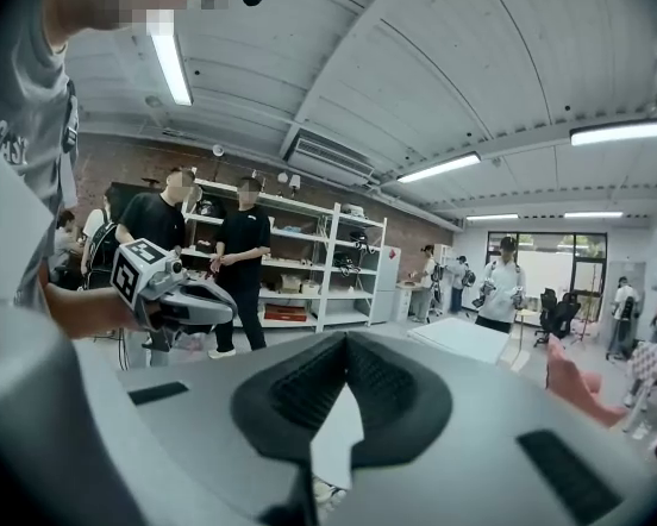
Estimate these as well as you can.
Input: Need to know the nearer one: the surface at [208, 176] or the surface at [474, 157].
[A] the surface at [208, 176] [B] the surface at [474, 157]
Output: [B] the surface at [474, 157]
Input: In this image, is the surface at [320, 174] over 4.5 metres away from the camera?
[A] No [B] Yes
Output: [A] No
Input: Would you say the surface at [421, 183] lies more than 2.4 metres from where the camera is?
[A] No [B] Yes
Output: [B] Yes
